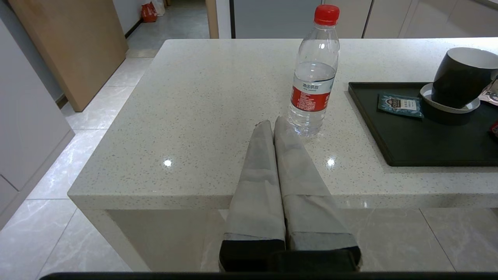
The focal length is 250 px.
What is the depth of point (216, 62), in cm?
66.9
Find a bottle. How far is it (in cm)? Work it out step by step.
Location: (317, 59)
Endpoints: (295, 67), (335, 73)
Apparent size = √((335 − 295)² + (73 − 67)²) = 40 px
Actual size ≈ 6.1 cm
Distance from the camera = focal length × actual size ÷ apparent size = 250 × 6.1 ÷ 40 = 38.1 cm
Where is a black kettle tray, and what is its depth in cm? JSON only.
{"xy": [419, 142], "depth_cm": 44.3}
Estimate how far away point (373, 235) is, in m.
1.162
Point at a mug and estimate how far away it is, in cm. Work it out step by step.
Location: (467, 71)
Endpoints: (458, 107), (473, 48)
Apparent size = √((473 − 458)² + (107 − 48)²) = 61 px
Actual size ≈ 11.3 cm
Distance from the camera = focal length × actual size ÷ apparent size = 250 × 11.3 ÷ 61 = 46.3 cm
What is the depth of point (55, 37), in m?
1.559
